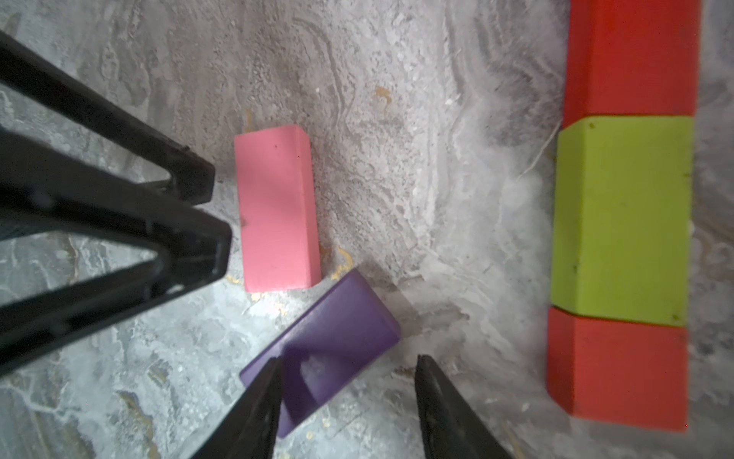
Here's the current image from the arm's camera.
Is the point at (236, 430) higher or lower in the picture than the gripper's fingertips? The point at (236, 430) is lower in the picture.
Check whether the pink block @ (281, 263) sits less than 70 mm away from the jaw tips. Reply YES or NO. YES
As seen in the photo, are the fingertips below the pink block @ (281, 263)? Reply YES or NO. YES.
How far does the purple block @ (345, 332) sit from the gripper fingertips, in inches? I estimate 0.6 in.
